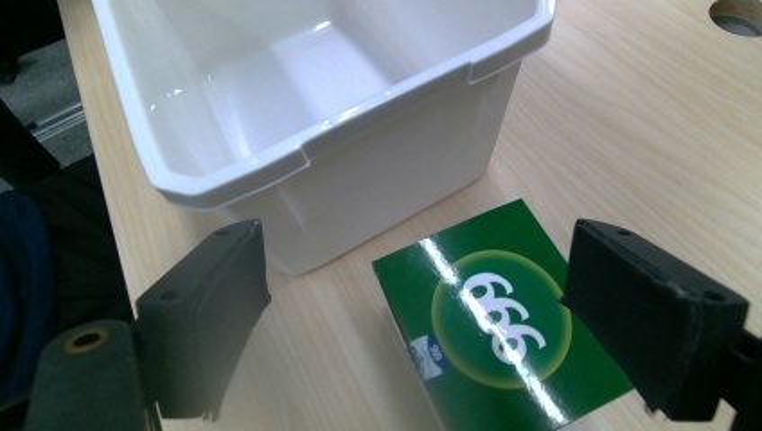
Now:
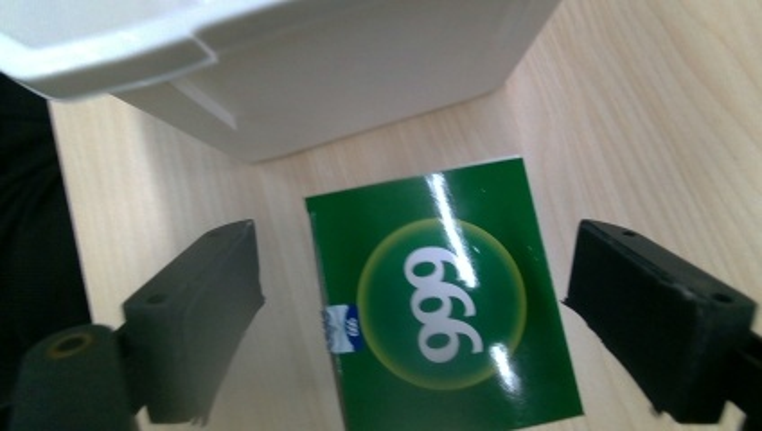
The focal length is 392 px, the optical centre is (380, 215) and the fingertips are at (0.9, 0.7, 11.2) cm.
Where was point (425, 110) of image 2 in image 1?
[432, 202]
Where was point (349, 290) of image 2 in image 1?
[425, 322]
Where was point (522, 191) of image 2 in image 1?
[532, 221]
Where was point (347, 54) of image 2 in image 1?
[384, 155]
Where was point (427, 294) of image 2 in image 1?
[488, 309]
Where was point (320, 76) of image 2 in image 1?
[365, 175]
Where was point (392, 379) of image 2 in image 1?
[478, 387]
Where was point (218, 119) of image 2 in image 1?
[295, 220]
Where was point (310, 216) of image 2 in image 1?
[377, 277]
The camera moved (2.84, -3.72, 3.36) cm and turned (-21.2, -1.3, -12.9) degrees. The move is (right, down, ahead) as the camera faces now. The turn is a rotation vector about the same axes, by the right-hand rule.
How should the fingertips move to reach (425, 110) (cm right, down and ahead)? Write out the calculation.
In image 1: (432, 202)
Lens distortion: small
With the camera's turn undone = (432, 202) rotated by (21.2, 1.3, 12.9) degrees = (465, 64)
Parallax in y = 64 - 110 = -46 px
Pixels from centre = 64 - 215 = -151 px
Depth = (focal length · move down - pixels from centre · move ahead) / parallax = (392 · (-3.72) - (-151) · 3.36) / (-46) = (-1458.24 - (-507.36)) / (-46) = -950.88 / (-46) = 20.7 cm
Right of the camera = (x - centre x) · depth / focal length = (425 - 380) · 20.7 / 392 = 2.4 cm
Down from the camera = (y - centre y) · depth / focal length = (110 - 215) · 20.7 / 392 = -5.5 cm
Offset = (right, down, depth) - fingertips = (2.4, -5.5, 20.7) - (0.9, 0.7, 11.2) = (1.5, -6.2, 9.5) cm
Between the fingers? no
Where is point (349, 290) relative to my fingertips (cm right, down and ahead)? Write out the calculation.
In image 1: (425, 322)
Lens distortion: small
With the camera's turn undone = (425, 322) rotated by (21.2, 1.3, 12.9) degrees = (424, 184)
Parallax in y = 184 - 290 = -106 px
Pixels from centre = 184 - 215 = -31 px
Depth = (focal length · move down - pixels from centre · move ahead) / parallax = (392 · (-3.72) - (-31) · 3.36) / (-106) = (-1458.24 - (-104.16)) / (-106) = -1354.08 / (-106) = 12.8 cm
Right of the camera = (x - centre x) · depth / focal length = (349 - 380) · 12.8 / 392 = -1.0 cm
Down from the camera = (y - centre y) · depth / focal length = (290 - 215) · 12.8 / 392 = 2.4 cm
Offset = (right, down, depth) - fingertips = (-1.0, 2.4, 12.8) - (0.9, 0.7, 11.2) = (-1.9, 1.7, 1.6) cm
Between the fingers? no
